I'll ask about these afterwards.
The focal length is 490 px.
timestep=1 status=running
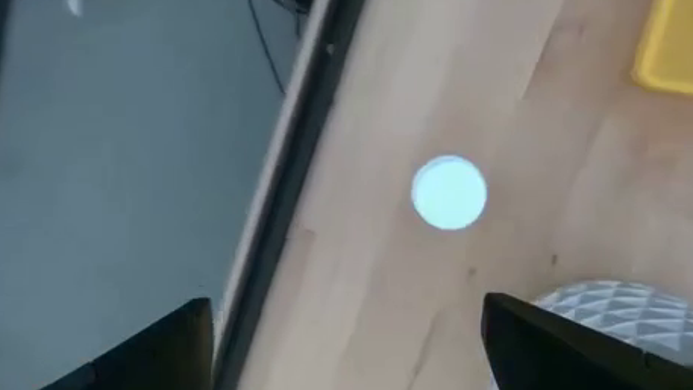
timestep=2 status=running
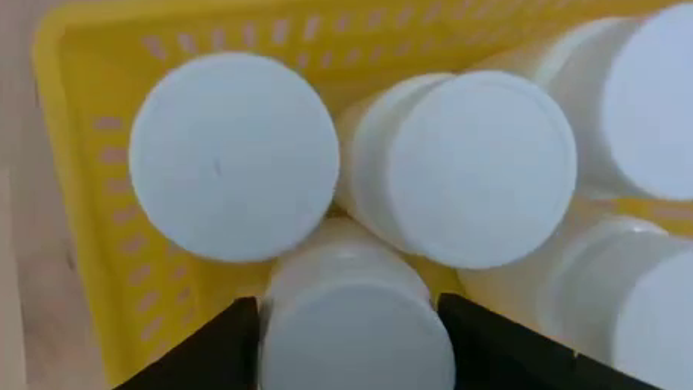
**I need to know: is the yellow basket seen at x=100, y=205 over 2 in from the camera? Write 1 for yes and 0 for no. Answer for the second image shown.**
1

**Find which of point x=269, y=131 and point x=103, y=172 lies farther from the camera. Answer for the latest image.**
point x=103, y=172

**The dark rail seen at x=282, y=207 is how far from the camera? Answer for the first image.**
roughly 13.0 in

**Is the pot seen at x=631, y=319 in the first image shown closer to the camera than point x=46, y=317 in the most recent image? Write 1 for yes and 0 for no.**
0

